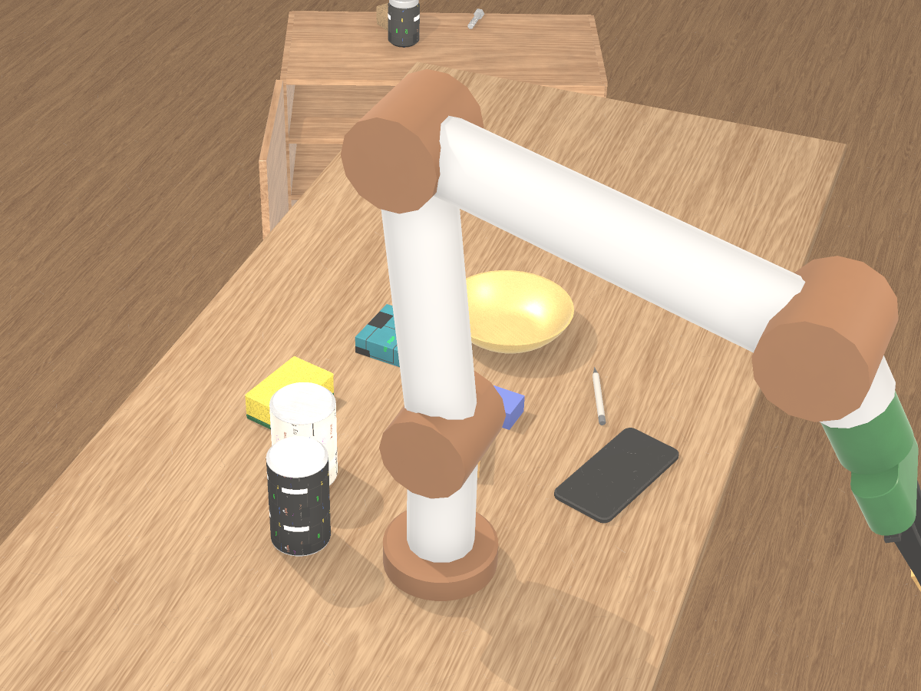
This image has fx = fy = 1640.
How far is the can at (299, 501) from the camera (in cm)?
181.9
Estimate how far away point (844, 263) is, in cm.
133.9
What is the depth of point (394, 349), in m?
2.056
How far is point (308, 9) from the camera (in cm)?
501.5
